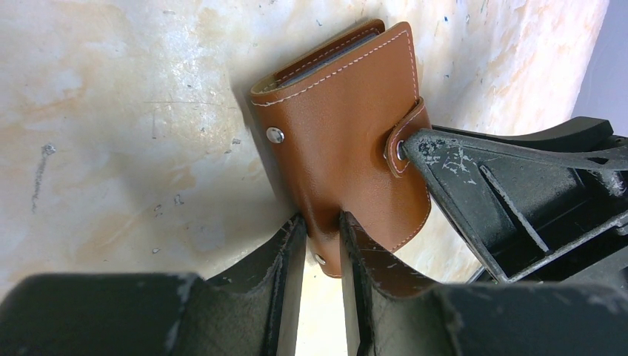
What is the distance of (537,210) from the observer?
0.149 meters

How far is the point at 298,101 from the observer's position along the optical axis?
0.362 feet

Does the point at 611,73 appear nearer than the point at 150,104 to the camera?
No

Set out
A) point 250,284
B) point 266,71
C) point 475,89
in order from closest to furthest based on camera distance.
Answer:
point 250,284 < point 266,71 < point 475,89

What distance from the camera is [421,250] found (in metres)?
0.266

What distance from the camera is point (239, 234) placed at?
13.1cm

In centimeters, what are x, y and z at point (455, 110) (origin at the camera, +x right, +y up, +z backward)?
(9.5, 4.7, -22.3)

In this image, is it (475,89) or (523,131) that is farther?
(523,131)

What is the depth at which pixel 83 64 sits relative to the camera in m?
0.080

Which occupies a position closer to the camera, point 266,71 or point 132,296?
point 132,296

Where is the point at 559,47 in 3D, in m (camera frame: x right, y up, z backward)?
(0.254, 0.138, -0.335)

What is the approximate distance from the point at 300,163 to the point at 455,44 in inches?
5.46

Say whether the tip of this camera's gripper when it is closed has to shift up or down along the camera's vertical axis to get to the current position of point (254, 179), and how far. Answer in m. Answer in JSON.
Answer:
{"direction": "up", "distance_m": 0.019}

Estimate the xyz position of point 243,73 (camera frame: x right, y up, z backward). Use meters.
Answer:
(-0.026, 0.035, -0.109)

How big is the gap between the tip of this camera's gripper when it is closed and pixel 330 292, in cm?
6.6

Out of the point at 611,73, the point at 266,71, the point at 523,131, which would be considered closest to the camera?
the point at 266,71

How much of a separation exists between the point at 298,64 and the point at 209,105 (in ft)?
0.116

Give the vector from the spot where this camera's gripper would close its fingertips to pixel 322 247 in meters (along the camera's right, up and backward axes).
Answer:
(0.001, -0.013, 0.000)

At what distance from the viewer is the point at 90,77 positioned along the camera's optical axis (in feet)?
0.267

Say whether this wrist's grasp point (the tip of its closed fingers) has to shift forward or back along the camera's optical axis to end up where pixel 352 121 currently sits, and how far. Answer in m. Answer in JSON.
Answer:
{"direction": "back", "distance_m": 0.021}

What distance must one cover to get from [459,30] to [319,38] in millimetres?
112

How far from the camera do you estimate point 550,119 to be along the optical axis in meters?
0.409

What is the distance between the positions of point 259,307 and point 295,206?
0.279 ft

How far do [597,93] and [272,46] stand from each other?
0.604 metres

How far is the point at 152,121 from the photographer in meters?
0.095

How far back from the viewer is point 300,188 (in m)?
0.128

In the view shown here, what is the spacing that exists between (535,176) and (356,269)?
0.103 m
